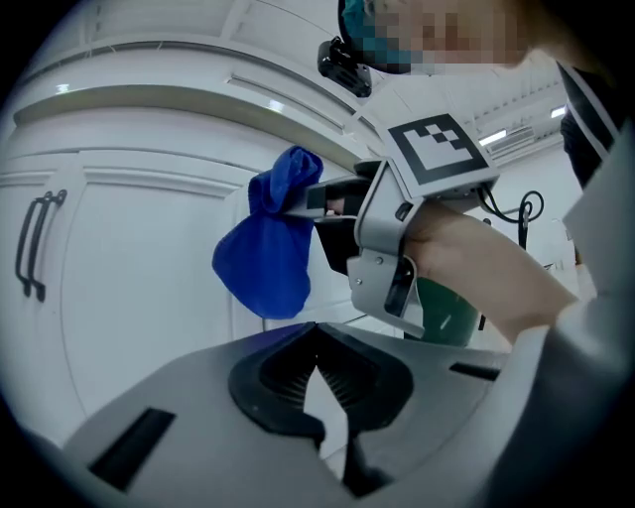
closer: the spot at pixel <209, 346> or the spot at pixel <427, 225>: spot at pixel <427, 225>
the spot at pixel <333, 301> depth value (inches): 9.1
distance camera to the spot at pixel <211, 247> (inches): 5.9
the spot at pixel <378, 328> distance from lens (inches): 11.0
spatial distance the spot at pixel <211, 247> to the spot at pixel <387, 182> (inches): 7.2
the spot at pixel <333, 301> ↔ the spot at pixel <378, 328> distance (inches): 5.5
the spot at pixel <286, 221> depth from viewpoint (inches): 5.8
